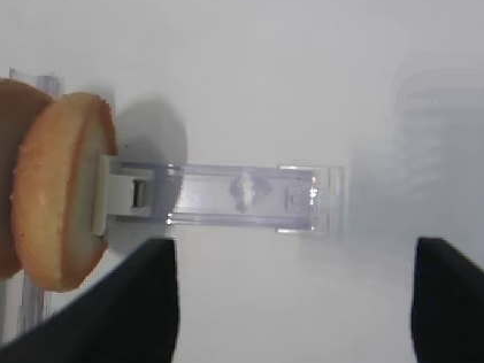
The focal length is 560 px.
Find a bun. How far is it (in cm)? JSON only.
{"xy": [59, 250], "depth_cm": 23.4}
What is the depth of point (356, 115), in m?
0.317
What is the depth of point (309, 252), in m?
0.317
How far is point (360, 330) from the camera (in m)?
0.315
